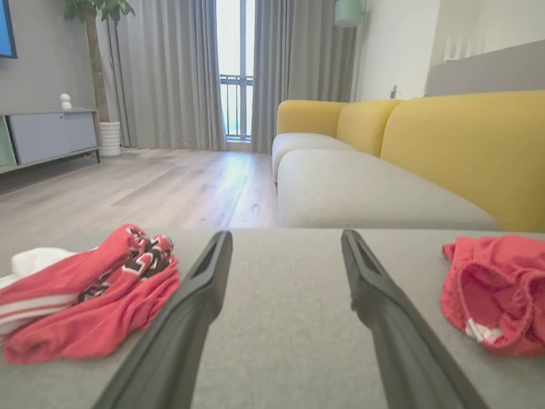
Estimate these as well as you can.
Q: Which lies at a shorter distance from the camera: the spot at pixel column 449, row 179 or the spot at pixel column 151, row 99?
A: The spot at pixel column 449, row 179
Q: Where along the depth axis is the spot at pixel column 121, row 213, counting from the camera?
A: About 1.55 metres
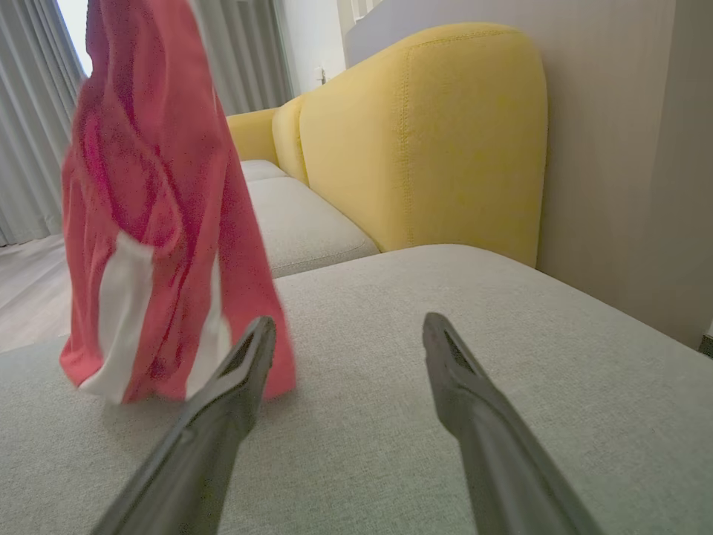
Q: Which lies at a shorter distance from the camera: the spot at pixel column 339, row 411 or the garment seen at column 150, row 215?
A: The garment seen at column 150, row 215
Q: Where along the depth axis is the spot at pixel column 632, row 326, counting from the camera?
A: About 0.33 metres
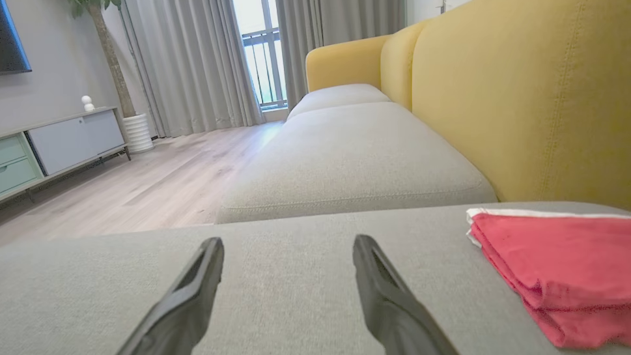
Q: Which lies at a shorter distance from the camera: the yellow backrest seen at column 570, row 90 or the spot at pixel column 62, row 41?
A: The yellow backrest seen at column 570, row 90
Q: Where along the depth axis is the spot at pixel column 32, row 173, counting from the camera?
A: About 1.93 metres
